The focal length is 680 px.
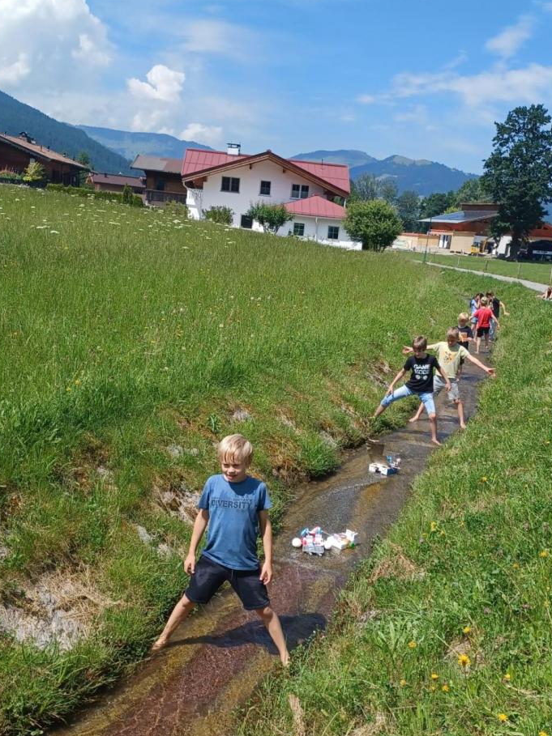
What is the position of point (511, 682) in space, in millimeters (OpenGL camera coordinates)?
(1412, -1891, -3922)

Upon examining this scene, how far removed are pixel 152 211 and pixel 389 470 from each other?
3160 centimetres

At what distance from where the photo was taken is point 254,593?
16.6 ft

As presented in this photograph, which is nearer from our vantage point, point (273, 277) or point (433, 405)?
point (433, 405)

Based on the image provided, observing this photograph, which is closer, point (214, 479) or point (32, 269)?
point (214, 479)

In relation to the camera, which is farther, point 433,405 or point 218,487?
point 433,405

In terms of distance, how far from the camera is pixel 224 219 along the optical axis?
170 feet

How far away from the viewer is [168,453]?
293 inches

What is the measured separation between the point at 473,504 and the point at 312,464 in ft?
8.44

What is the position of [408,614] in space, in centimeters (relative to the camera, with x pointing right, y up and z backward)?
(104, -193, -515)

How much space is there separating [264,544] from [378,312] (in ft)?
44.4

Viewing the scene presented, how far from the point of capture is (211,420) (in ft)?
27.7

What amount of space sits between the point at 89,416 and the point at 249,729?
3726mm

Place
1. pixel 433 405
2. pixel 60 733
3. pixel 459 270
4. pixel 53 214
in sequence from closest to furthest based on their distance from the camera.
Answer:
1. pixel 60 733
2. pixel 433 405
3. pixel 53 214
4. pixel 459 270

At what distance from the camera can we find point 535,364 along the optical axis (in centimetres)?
1551

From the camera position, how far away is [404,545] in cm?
670

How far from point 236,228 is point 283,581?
31.8 metres

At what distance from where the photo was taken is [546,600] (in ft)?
15.5

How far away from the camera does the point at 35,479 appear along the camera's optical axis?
5.83m

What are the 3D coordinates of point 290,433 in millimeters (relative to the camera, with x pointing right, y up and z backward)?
(206, -932, -9555)

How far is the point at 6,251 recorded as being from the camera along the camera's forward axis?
41.7 feet

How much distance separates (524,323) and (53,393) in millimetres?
20522

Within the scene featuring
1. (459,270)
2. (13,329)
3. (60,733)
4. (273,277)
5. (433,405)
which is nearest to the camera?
(60,733)
